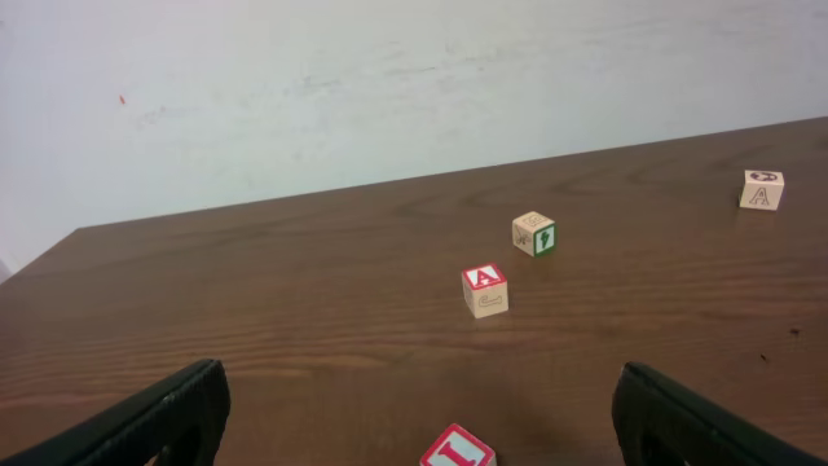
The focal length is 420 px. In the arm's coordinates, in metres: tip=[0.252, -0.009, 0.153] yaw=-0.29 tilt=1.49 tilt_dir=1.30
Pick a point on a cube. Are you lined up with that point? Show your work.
Cube: pixel (484, 280)
Spot straight below the gripper: below the image
Offset right in the image ~ 0.035 m
Offset up in the image ~ 0.211 m
Image right, in the arm's axes = (cos(yaw), sin(yaw)) = (cos(-0.29), sin(-0.29)) = (0.958, -0.286)
Image up, in the arm's axes = (-sin(yaw), cos(yaw)) = (0.286, 0.958)
Move = offset right * image right + offset up * image up = 0.035 * (0.958, -0.286) + 0.211 * (0.286, 0.958) = (0.094, 0.192) m
Goal = tip + move = (0.252, -0.009) + (0.094, 0.192) = (0.346, 0.183) m
Length of the move = sqrt(0.094**2 + 0.192**2) = 0.214 m
Lined up (within 0.02 m)? 0.214 >= 0.02, so no
